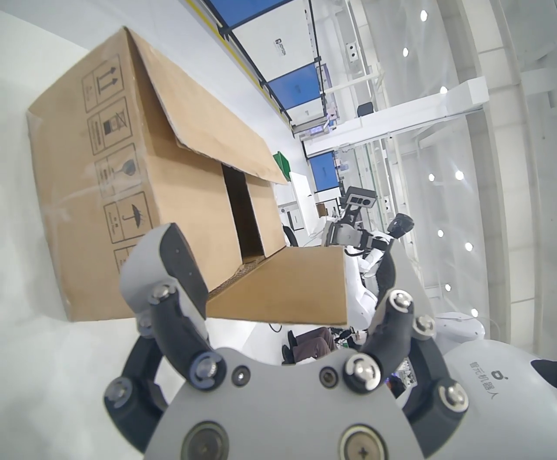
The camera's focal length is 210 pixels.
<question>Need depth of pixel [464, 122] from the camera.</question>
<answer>Roughly 3.97 metres.</answer>
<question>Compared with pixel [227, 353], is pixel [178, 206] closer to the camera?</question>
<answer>No.</answer>
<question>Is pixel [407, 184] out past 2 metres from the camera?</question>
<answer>Yes.</answer>
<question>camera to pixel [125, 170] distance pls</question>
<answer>Roughly 0.16 metres.</answer>
